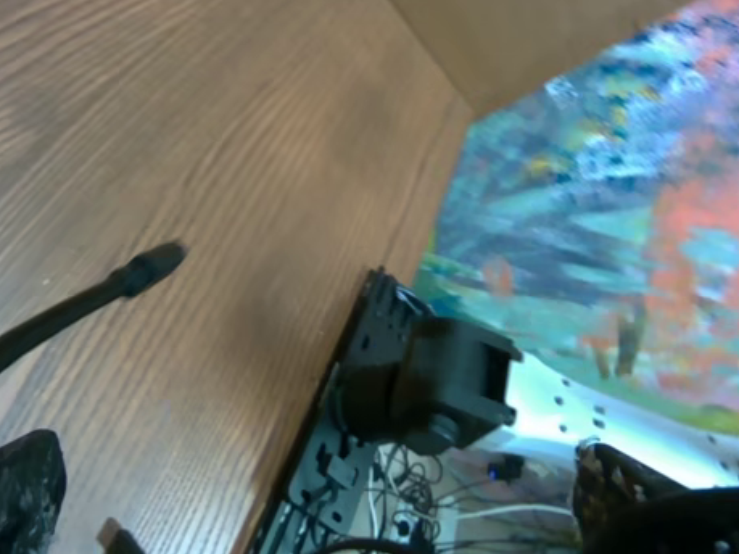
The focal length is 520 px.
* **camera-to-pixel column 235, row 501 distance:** 38.2cm.
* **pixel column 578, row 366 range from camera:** 124.8cm.
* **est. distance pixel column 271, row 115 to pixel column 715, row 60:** 57.7cm.
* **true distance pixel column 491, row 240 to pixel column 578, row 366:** 42.2cm.
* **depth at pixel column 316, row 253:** 50.8cm.
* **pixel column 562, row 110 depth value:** 80.5cm.
